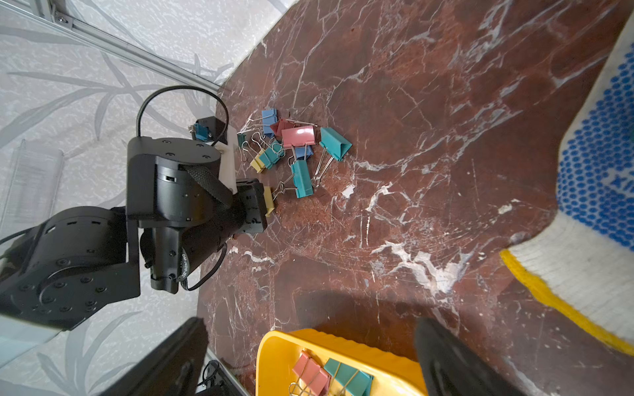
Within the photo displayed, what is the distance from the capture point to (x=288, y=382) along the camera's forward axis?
1.001 ft

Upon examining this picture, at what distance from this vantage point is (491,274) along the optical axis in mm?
179

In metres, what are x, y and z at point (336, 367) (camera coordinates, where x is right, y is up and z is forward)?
(0.031, -0.179, 0.253)

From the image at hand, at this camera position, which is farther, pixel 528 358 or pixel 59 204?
pixel 59 204

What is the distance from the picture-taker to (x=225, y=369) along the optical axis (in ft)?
1.601

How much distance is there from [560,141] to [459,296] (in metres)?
0.132

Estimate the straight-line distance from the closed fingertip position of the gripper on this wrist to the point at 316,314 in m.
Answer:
0.239

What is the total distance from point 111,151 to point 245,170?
0.398 m

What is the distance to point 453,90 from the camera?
0.214 metres

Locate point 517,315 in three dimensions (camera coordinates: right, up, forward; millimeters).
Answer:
(156, -81, 166)

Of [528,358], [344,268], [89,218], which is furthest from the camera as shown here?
[344,268]

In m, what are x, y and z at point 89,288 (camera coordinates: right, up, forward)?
(-0.168, -0.063, 0.169)

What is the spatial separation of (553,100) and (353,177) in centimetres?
18.1

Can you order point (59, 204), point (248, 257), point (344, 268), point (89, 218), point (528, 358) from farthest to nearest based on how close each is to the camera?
point (59, 204)
point (248, 257)
point (344, 268)
point (89, 218)
point (528, 358)

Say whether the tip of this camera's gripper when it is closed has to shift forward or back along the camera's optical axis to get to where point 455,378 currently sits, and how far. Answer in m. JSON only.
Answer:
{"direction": "back", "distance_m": 0.025}

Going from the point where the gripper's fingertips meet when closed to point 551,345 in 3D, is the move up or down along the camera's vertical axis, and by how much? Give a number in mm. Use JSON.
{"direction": "down", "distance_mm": 42}

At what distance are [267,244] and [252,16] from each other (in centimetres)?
49.4

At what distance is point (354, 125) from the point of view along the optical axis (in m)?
0.299

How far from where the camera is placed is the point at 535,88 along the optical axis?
172mm

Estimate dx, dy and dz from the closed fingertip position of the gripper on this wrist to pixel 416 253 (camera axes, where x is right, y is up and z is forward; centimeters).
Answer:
(10.7, 0.0, 12.7)

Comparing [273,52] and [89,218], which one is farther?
[273,52]

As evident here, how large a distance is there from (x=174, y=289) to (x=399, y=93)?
31.2 centimetres

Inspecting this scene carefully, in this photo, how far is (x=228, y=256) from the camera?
0.536 meters

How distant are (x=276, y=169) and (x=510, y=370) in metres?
0.378

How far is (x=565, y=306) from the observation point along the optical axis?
0.144 meters

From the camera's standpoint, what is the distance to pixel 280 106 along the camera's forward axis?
441 millimetres

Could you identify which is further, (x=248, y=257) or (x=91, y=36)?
(x=91, y=36)
